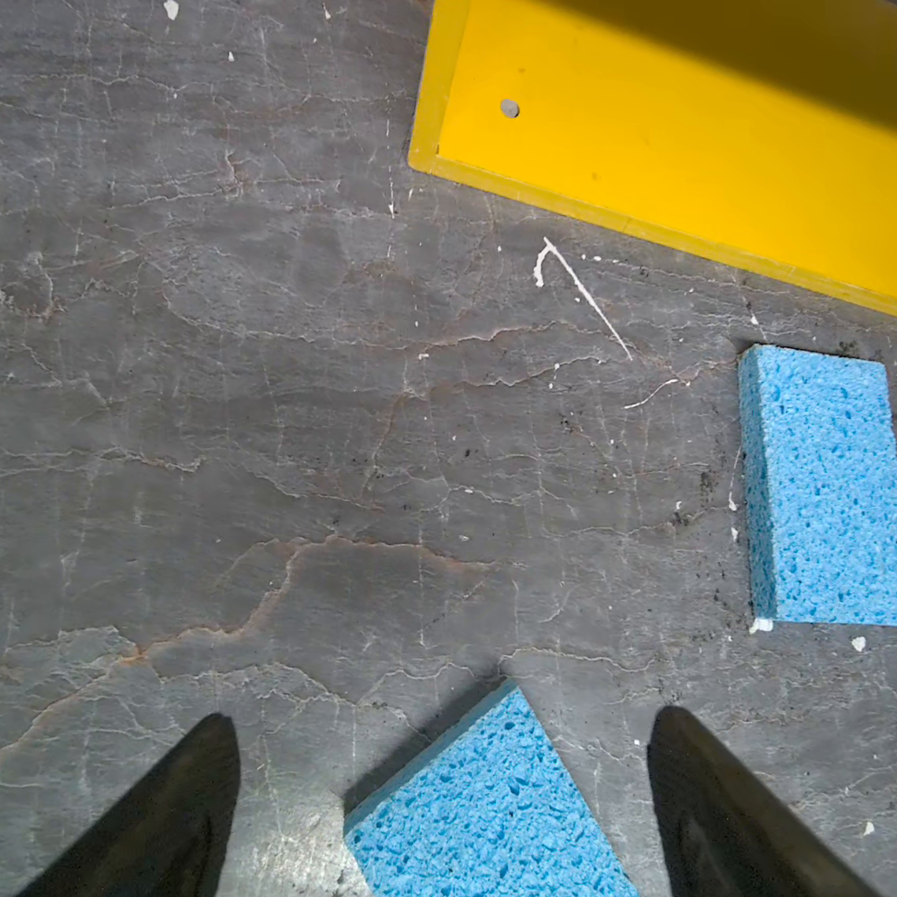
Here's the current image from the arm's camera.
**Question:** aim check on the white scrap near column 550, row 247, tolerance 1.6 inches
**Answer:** Nope

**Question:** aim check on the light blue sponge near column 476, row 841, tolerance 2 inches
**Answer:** Nope

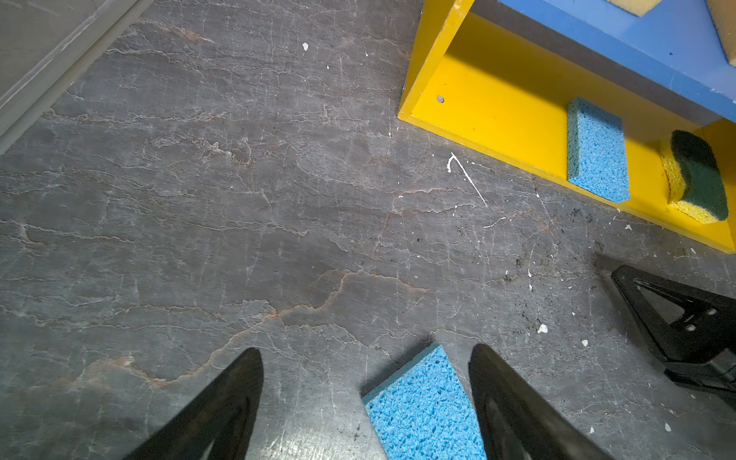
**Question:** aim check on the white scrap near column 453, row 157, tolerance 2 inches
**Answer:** Nope

